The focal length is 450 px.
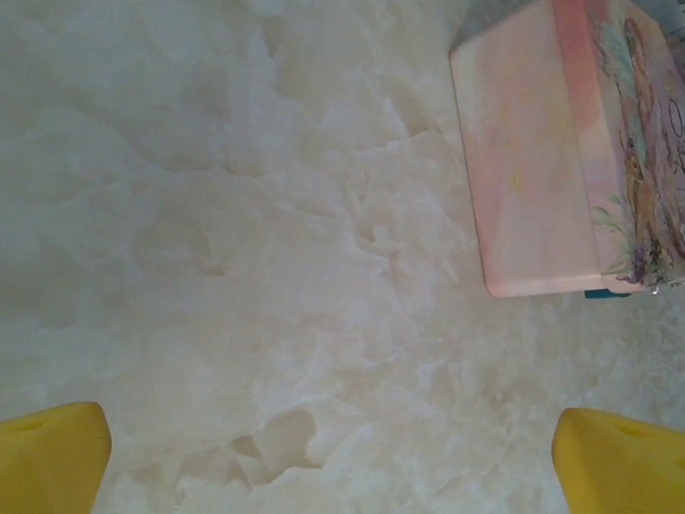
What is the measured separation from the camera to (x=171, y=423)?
0.518 ft

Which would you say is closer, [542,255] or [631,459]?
[631,459]

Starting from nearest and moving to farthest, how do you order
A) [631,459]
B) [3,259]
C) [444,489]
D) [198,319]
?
[631,459], [3,259], [198,319], [444,489]

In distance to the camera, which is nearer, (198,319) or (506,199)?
(198,319)

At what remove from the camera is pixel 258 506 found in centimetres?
17.3

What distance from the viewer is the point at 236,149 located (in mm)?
192

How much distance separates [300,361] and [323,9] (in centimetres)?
18.2

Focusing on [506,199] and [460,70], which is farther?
[460,70]

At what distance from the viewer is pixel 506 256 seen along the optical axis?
0.282 m

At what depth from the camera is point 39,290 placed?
0.455ft

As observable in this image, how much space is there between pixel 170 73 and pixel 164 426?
5.35 inches

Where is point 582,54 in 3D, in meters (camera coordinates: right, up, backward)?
(0.129, 0.109, -0.245)

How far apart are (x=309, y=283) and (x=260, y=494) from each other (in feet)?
0.292

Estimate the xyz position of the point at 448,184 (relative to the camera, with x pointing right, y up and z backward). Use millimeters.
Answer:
(66, 45, -284)

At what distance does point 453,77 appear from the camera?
12.13 inches

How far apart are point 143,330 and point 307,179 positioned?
3.97 inches

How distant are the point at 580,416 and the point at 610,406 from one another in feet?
1.168

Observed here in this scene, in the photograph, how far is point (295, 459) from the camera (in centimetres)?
18.7

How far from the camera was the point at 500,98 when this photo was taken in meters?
0.283

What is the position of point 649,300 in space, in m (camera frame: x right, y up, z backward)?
(0.320, -0.046, -0.475)

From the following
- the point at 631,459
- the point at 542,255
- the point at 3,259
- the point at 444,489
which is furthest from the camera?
the point at 542,255

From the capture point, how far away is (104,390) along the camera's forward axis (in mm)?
146

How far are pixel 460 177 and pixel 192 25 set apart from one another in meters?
0.181
